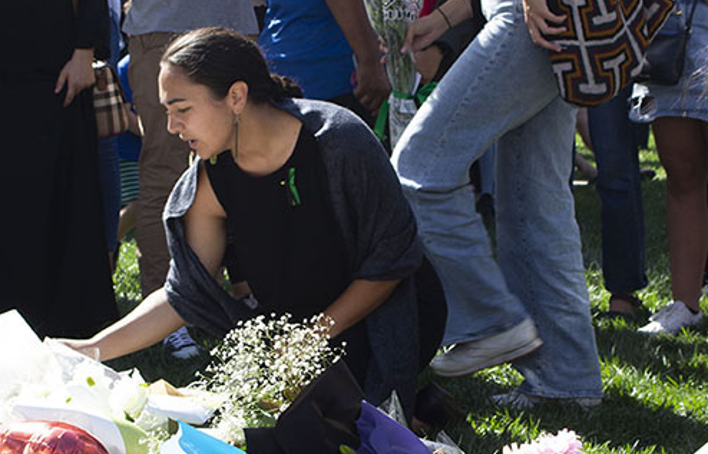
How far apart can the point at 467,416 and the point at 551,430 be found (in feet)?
0.83

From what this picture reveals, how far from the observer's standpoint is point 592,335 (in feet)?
13.7

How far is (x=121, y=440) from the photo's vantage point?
3.02 m

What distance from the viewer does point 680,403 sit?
13.9 feet

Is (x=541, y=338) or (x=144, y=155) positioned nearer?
(x=541, y=338)

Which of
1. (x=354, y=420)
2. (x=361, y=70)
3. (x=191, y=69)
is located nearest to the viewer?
(x=354, y=420)

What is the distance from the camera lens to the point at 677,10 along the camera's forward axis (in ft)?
16.6

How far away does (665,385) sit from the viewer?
440cm

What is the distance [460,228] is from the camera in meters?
4.08

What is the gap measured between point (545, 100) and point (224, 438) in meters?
1.70

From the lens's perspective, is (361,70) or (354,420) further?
(361,70)

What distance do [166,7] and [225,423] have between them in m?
2.83

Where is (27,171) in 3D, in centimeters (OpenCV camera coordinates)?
(-122, -21, 525)

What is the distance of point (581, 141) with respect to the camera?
428 inches

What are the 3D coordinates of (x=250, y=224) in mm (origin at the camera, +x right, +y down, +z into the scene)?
(-285, -8, 3850)

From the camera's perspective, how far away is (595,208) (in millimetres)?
8166

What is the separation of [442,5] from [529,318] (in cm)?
144

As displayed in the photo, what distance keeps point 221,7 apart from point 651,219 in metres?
3.25

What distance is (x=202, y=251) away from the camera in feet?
12.8

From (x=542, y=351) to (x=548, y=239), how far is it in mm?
333

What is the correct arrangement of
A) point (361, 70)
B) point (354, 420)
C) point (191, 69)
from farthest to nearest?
point (361, 70), point (191, 69), point (354, 420)

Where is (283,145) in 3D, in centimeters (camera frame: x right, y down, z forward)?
(-19, -22, 379)

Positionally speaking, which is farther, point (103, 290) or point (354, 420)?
point (103, 290)
